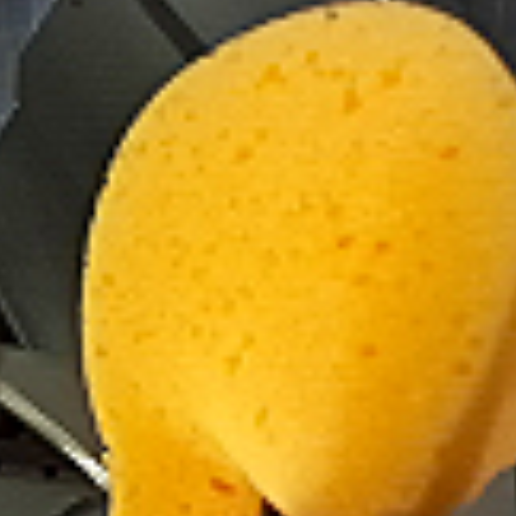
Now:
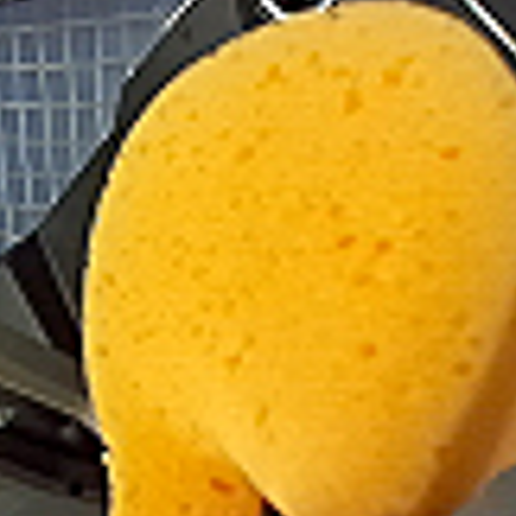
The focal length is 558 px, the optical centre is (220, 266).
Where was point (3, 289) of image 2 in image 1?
out of view
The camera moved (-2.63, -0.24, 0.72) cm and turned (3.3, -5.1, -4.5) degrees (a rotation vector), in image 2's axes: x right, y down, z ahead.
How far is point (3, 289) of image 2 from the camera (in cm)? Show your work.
In image 1: out of view, so can't triangulate
Depth: about 53.8 cm
